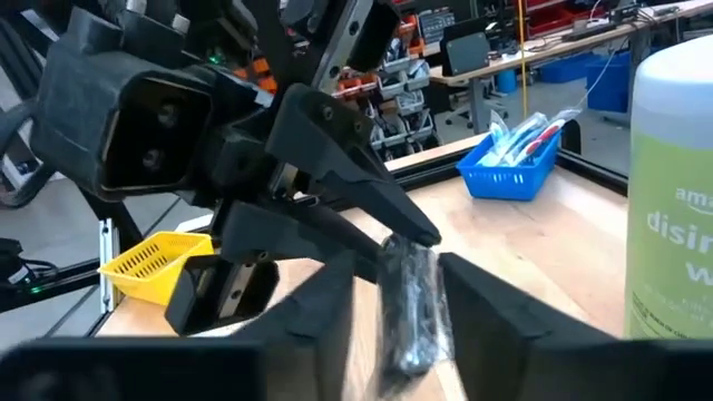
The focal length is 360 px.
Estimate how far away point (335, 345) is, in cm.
7.2
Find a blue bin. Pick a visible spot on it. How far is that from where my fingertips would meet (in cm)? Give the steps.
Where the fingertips would meet: at (392, 264), depth: about 10.9 cm
Blue bin: at (494, 183), depth: about 50.7 cm
Forward = object depth - fingertip depth = 50.7 - 10.9 = 39.8 cm
Right of the fingertips: about 18.2 cm
Down from the fingertips: about -4.6 cm
Straight-line distance = sqrt(forward^2 + right^2 + down^2) = sqrt(39.8^2 + 18.2^2 + (-4.6)^2) = 44.0 cm
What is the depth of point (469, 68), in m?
2.044
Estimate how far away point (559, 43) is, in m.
2.142
